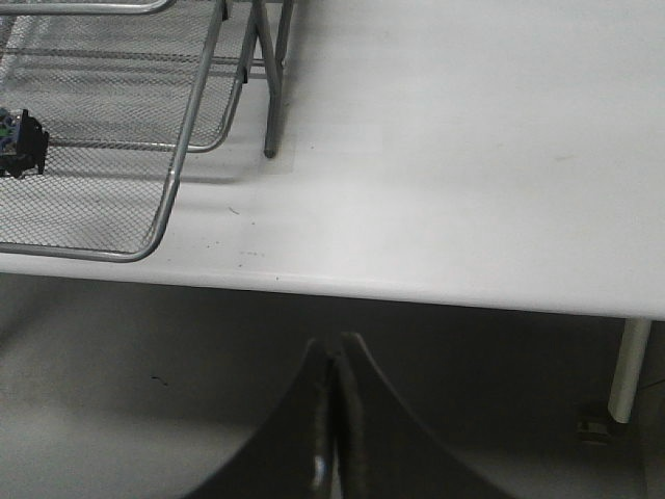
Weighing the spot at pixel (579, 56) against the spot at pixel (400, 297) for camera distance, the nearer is the spot at pixel (400, 297).
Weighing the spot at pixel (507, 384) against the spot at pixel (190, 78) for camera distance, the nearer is the spot at pixel (190, 78).
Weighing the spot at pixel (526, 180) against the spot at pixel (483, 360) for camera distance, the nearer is the spot at pixel (526, 180).
